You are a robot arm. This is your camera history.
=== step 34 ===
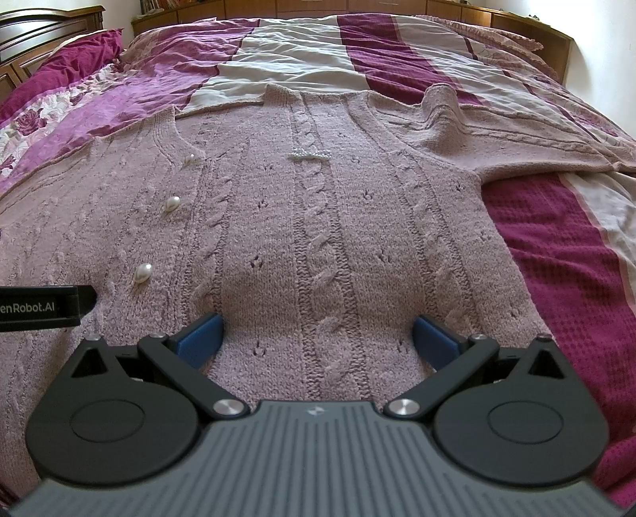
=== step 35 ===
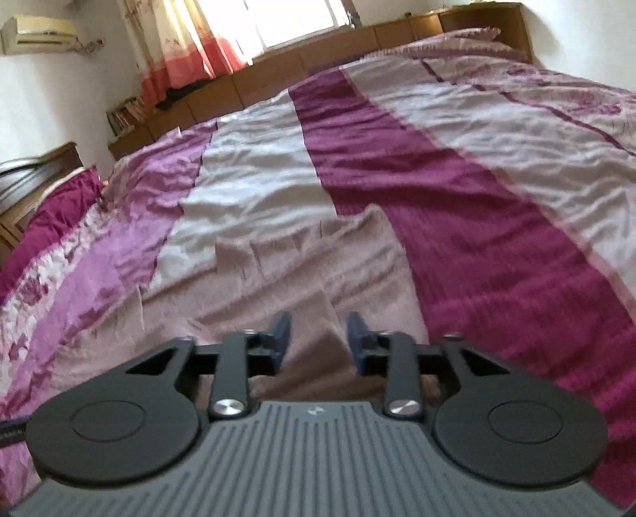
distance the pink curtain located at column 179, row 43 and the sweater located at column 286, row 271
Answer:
256.3 centimeters
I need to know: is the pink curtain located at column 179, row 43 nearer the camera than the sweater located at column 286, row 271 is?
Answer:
No
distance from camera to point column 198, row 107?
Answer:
196.4 centimeters
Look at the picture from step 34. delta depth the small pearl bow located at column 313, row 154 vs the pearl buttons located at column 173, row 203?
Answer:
4.2 centimeters
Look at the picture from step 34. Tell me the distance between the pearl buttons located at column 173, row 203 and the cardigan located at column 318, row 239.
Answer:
11.4 centimeters
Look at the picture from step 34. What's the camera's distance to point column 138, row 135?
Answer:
32.6 centimeters
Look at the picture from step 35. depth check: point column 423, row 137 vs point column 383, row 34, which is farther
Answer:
Point column 383, row 34
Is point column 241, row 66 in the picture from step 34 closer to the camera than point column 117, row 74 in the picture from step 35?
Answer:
Yes
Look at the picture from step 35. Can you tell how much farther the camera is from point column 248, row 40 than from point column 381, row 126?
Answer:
163.6 centimeters
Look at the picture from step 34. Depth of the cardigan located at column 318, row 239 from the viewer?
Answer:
17.0 centimeters
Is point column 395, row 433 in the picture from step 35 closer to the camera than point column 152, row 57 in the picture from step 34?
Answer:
Yes
